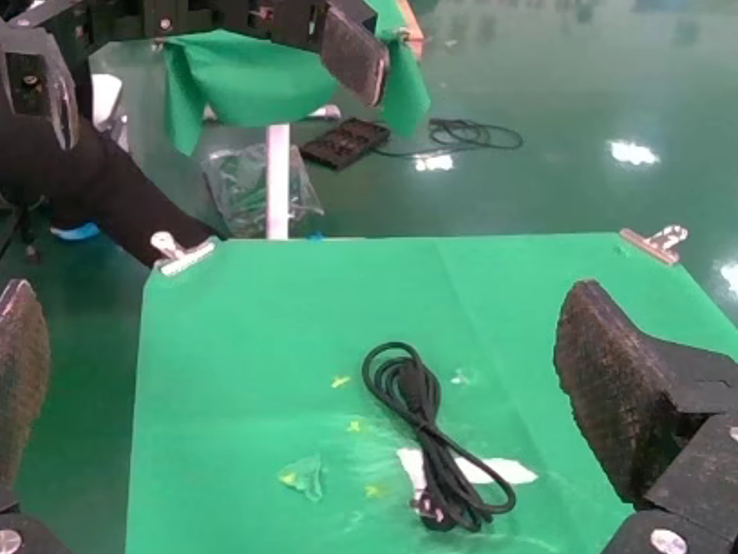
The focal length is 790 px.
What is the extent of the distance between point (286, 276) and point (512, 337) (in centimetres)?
25.1

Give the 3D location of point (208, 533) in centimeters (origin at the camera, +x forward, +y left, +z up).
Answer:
(60.5, 12.5, -19.9)

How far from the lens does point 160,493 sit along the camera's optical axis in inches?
24.81

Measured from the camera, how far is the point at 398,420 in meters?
0.722

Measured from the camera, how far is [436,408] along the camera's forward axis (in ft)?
2.425

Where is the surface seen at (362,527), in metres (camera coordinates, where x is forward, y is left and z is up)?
(0.625, 0.008, -0.195)

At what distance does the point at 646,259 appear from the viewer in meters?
0.989

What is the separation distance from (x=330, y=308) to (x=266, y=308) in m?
0.068

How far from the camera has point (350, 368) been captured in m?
0.773

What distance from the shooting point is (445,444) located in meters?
0.695

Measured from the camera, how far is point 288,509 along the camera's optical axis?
63.1cm

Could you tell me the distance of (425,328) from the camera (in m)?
0.834

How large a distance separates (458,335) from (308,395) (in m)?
0.181

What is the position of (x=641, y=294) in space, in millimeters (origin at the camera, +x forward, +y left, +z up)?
(930, -295, -18)

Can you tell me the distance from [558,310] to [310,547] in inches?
16.04

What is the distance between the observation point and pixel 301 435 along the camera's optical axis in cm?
69.7
